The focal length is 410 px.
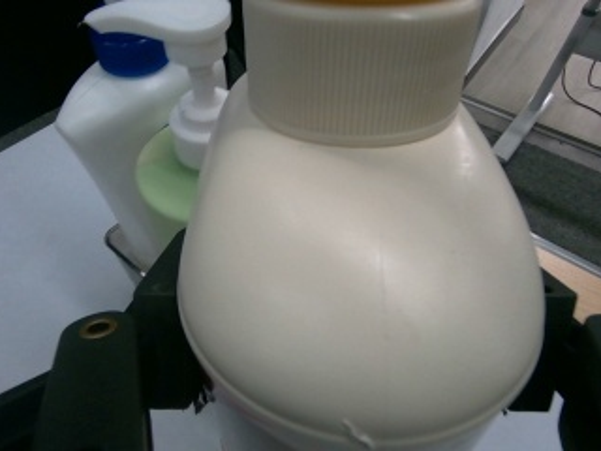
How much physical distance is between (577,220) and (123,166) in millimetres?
1385

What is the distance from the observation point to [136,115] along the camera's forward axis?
20.4 centimetres

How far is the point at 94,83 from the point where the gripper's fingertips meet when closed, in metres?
0.16

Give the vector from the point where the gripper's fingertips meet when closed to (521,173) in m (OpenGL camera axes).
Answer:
(0.721, 0.177, -1.238)

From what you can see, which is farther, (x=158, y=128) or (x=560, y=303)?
(x=158, y=128)

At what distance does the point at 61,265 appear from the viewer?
1.235 ft

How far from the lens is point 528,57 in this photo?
1.78 meters

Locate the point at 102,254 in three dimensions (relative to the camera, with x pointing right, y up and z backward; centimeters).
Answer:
(-18.9, -2.8, -38.5)

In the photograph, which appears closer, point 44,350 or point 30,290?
point 44,350

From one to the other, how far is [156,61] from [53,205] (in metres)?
0.29

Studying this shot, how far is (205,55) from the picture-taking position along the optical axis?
0.488 ft

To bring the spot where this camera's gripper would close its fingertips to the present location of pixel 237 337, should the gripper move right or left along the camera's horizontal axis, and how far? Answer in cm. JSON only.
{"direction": "left", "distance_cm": 1.6}

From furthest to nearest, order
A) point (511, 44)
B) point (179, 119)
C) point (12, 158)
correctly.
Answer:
point (511, 44), point (12, 158), point (179, 119)

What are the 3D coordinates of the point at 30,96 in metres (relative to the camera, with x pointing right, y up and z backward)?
(-0.879, 0.419, -1.310)

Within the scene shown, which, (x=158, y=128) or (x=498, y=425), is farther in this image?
(x=498, y=425)

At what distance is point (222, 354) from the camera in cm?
5.9

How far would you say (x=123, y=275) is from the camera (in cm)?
37.2

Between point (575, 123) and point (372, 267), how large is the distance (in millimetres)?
1811

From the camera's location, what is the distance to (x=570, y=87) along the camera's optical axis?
1.65m

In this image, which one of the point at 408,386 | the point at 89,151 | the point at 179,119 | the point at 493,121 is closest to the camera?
the point at 408,386

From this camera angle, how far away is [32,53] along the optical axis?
1245 millimetres

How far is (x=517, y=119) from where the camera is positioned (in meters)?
1.48

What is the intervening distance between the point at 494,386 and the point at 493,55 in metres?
2.06

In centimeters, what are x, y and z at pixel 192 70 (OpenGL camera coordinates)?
(-4.2, 6.0, -15.7)

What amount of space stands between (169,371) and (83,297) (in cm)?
33.0

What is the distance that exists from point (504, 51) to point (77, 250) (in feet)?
6.47

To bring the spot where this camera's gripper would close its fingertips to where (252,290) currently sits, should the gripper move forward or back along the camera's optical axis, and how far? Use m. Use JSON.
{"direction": "back", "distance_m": 0.054}
